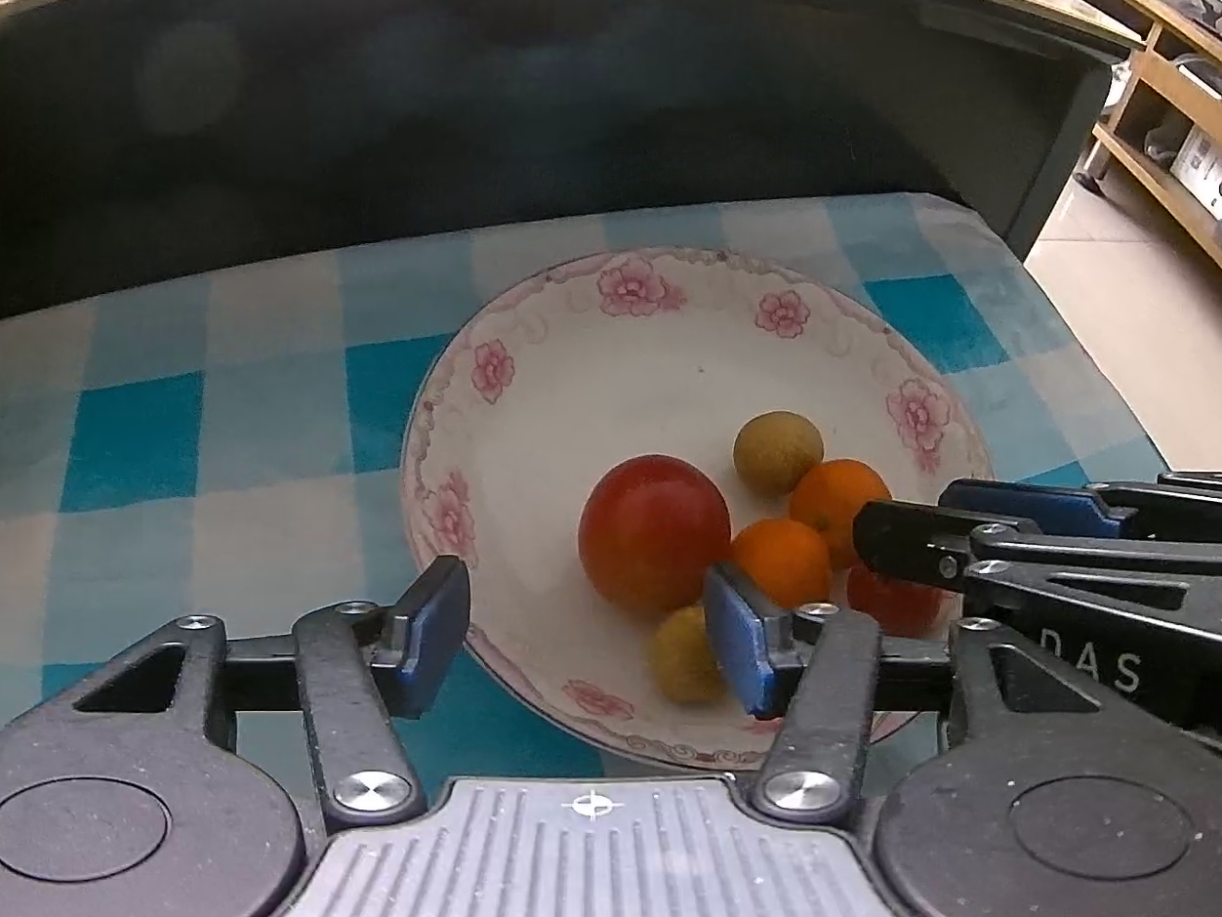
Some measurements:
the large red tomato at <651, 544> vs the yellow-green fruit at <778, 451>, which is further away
Farther: the yellow-green fruit
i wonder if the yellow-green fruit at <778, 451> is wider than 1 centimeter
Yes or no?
Yes
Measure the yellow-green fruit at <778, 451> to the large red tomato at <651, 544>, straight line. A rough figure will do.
About 6 centimeters.
